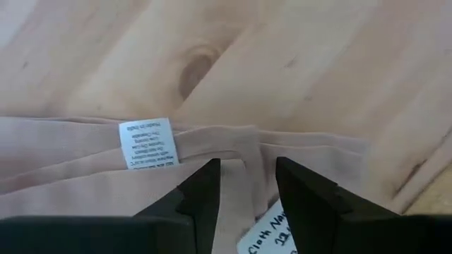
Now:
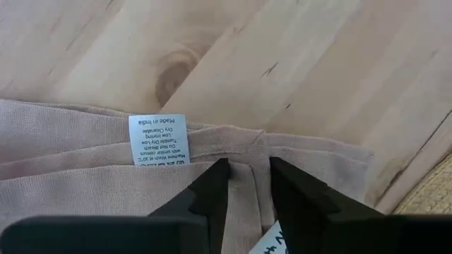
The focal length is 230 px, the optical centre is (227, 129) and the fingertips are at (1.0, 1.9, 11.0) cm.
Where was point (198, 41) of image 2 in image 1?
[221, 36]
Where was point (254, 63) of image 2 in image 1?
[274, 57]
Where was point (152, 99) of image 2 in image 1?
[174, 94]
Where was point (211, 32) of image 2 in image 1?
[234, 28]
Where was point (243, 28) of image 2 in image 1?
[265, 24]
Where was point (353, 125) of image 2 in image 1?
[371, 120]
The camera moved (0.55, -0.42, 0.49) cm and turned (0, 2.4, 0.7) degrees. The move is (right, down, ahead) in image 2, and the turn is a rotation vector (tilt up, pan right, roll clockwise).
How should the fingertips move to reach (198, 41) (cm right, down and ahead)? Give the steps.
Same point in image 1: (221, 36)
Lens distortion: small
Without the rotation = (221, 36) rotated by (0, -2.4, -0.7) degrees = (210, 36)
Disparity in x = 210 − 198 = 12 px
Pixels from centre = 210 − 227 = -17 px
Depth = (focal length × move right − pixels from centre × move ahead) ÷ disparity = (230 × 0.55 − (-17) × 0.49) ÷ 12 = (126.5 − (-8.33)) ÷ 12 = 134.83 ÷ 12 = 11.2 cm
Right of the camera = (x − centre x) × depth ÷ focal length = (198 − 227) × 11.2 ÷ 230 = -1.4 cm
Down from the camera = (y − centre y) × depth ÷ focal length = (41 − 129) × 11.2 ÷ 230 = -4.3 cm
Offset = (right, down, depth) − fingertips = (-1.4, -4.3, 11.2) − (1.0, 1.9, 11.0) = (-2.4, -6.2, 0.2) cm
Between the fingers? no
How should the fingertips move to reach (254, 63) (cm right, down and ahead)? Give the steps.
Same point in image 1: (274, 57)
Lens distortion: small
Without the rotation = (274, 57) rotated by (0, -2.4, -0.7) degrees = (263, 57)
Disparity in x = 263 − 254 = 9 px, too small to triangulate
Estimated depth ≈ 11.1 cm
Right of the camera = (x − centre x) × depth ÷ focal length = (254 − 227) × 11.1 ÷ 230 = 1.3 cm
Down from the camera = (y − centre y) × depth ÷ focal length = (63 − 129) × 11.1 ÷ 230 = -3.2 cm
Offset = (right, down, depth) − fingertips = (1.3, -3.2, 11.1) − (1.0, 1.9, 11.0) = (0.3, -5.1, 0.1) cm
Between the fingers? no
